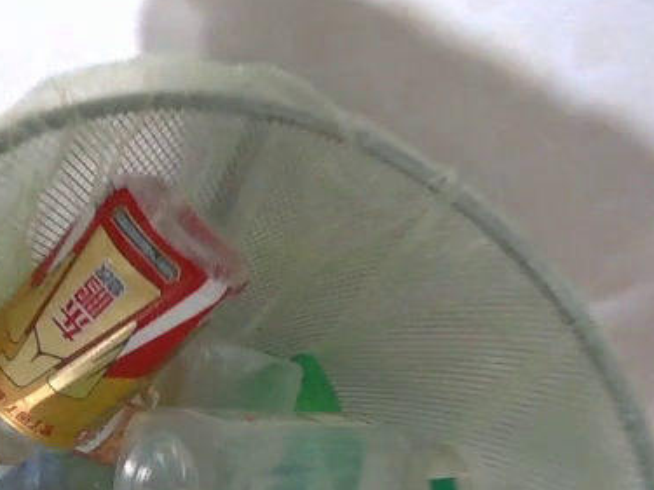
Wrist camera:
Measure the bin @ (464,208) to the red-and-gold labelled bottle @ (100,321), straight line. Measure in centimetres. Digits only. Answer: 15.9
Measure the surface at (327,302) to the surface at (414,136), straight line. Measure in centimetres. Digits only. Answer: 11.5
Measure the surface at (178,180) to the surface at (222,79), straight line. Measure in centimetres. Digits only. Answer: 4.9
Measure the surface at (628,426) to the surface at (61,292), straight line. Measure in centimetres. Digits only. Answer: 21.3
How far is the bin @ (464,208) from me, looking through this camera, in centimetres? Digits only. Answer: 30.1
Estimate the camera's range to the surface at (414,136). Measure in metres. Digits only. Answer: 0.396
